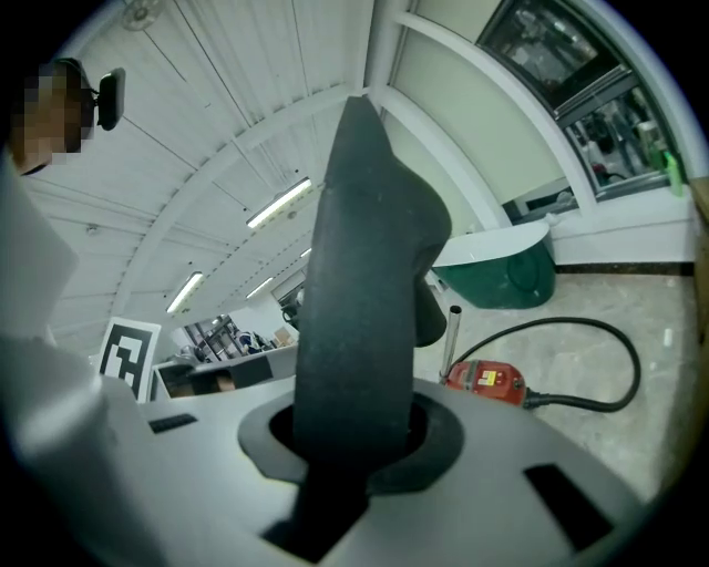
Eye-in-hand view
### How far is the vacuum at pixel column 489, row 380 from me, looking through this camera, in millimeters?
450 millimeters.

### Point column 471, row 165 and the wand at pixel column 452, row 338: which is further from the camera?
Point column 471, row 165.

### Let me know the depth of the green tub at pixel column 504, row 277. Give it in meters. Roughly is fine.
0.99 meters.

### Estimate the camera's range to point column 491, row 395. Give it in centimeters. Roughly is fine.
40 centimeters.

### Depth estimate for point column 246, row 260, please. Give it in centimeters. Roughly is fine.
367 centimeters.

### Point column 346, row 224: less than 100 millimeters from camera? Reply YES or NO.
YES.

